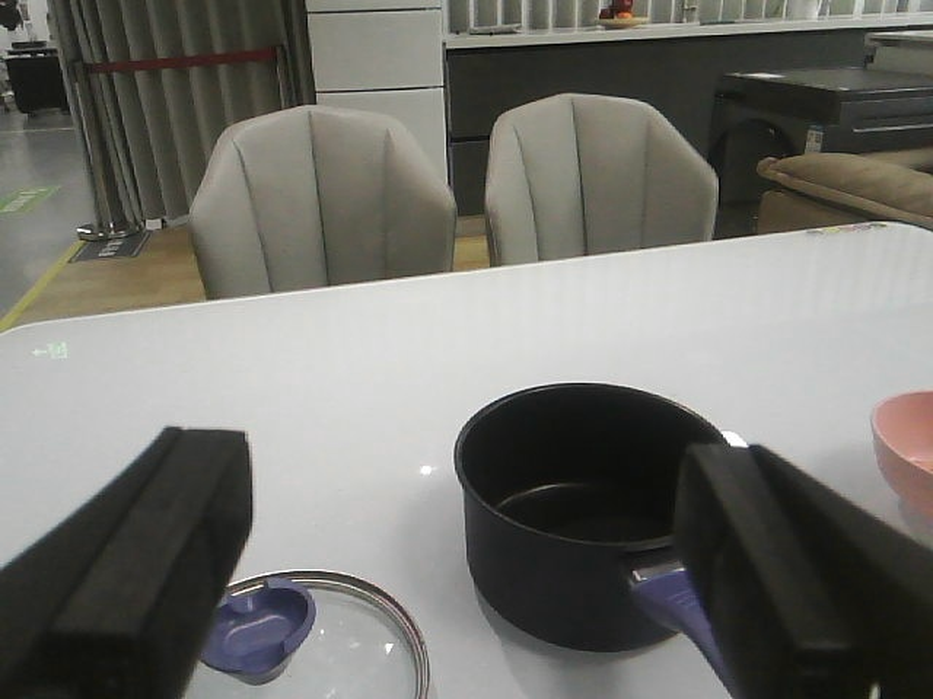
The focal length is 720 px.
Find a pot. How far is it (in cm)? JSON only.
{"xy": [569, 466], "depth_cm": 52.4}
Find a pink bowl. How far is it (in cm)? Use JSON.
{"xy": [901, 418], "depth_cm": 52.8}
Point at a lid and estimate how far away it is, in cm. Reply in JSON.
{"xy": [365, 648], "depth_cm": 41.8}
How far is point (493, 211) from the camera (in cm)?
126.6
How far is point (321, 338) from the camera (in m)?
0.790
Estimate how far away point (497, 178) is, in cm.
128.9
